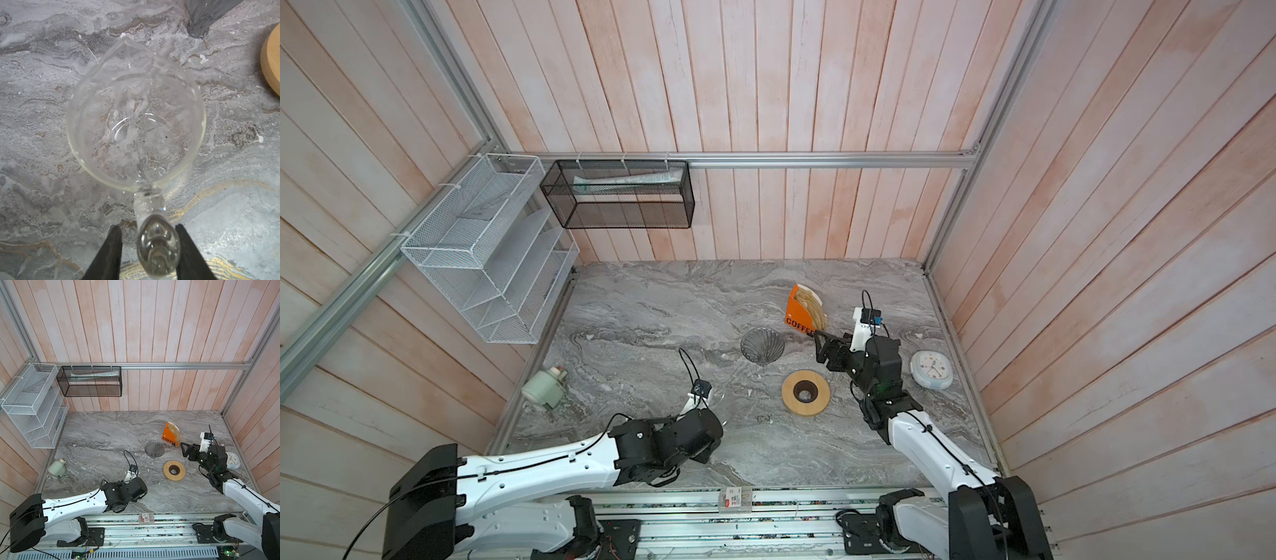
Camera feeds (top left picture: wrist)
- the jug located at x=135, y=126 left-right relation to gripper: Left
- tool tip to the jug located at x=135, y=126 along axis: 13 centimetres
